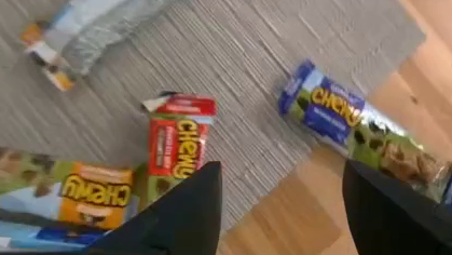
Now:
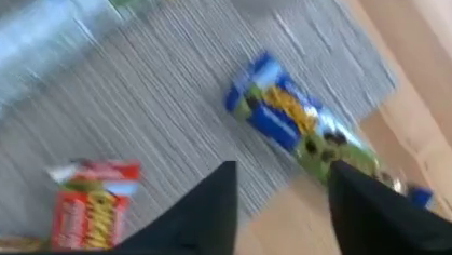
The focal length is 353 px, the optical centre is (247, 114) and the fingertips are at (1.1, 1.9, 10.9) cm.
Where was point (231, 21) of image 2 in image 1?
out of view
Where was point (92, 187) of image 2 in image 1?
[180, 117]
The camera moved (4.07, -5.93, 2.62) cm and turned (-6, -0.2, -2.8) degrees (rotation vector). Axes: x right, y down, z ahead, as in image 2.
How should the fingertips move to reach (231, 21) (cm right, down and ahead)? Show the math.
Same point in image 1: out of view, so can't triangulate
Depth by eye ≈ 21.1 cm
Right of the camera = (x - centre x) * depth / focal length = (231 - 247) * 21.1 / 353 = -1.0 cm
Down from the camera = (y - centre y) * depth / focal length = (21 - 114) * 21.1 / 353 = -5.6 cm
Offset = (right, down, depth) - fingertips = (-1.0, -5.6, 21.1) - (1.1, 1.9, 10.9) = (-2.1, -7.5, 10.2) cm
Would the fingertips close on that exact spot? no
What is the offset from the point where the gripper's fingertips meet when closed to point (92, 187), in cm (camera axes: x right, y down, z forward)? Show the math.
Same point in image 1: (180, 117)
Lens distortion: small
Corrected for the turn = (180, 117) rotated by (6, 0.2, 2.8) degrees = (182, 77)
Disparity in y = 77 - 187 = -110 px
Pixels from centre = 77 - 114 = -37 px
Depth = (focal length * move down - pixels from centre * move ahead) / disparity = (353 * (-5.93) - (-37) * 2.62) / (-110) = (-2093.29 - (-96.94)) / (-110) = -1996.35 / (-110) = 18.1 cm
Right of the camera ≈ -8.1 cm
Down from the camera ≈ 3.7 cm
Offset = (right, down, depth) - fingertips = (-8.1, 3.7, 18.1) - (1.1, 1.9, 10.9) = (-9.2, 1.8, 7.2) cm
Would the fingertips close on that exact spot? no
